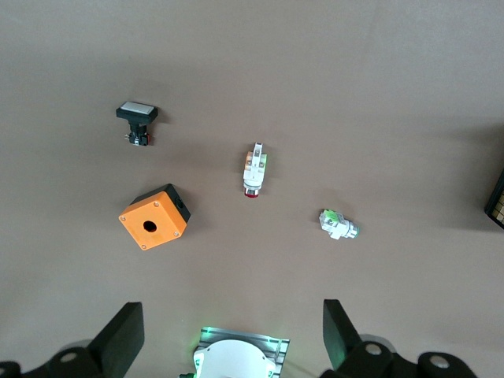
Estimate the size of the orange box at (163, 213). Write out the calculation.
Physical size ≈ 9.6 cm
Edge pixels: (130, 234), (182, 202)
Size in the image = sqrt((182 - 130)^2 + (234 - 202)^2) = 61 px
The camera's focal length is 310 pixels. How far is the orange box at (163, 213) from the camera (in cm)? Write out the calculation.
Distance = focal length * physical size / size in the image = 310 * 9.6 / 61 = 48.8 cm
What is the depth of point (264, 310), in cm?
63.7
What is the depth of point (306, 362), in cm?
70.6
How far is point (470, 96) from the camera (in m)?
0.419
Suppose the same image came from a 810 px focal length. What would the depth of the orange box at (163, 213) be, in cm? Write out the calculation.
Distance = focal length * physical size / size in the image = 810 * 9.6 / 61 = 127.5 cm
